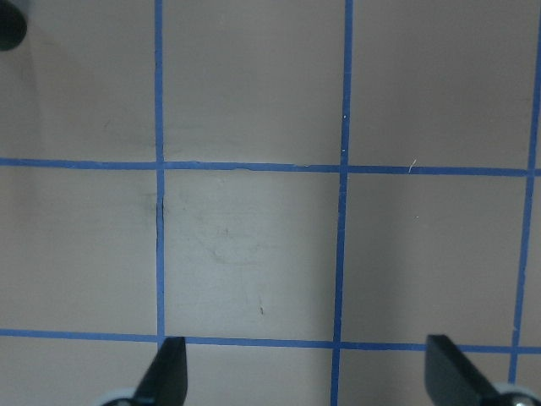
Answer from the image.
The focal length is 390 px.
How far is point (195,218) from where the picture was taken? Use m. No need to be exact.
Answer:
0.52 m
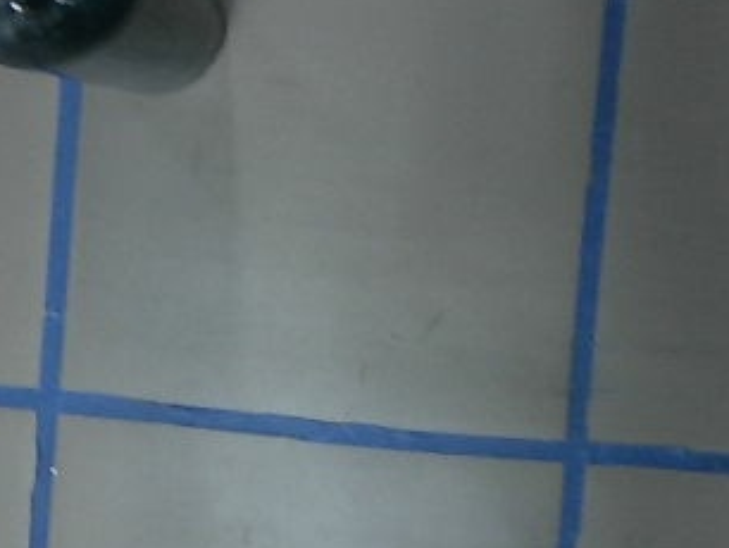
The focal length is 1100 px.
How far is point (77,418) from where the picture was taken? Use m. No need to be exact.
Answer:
0.51 m
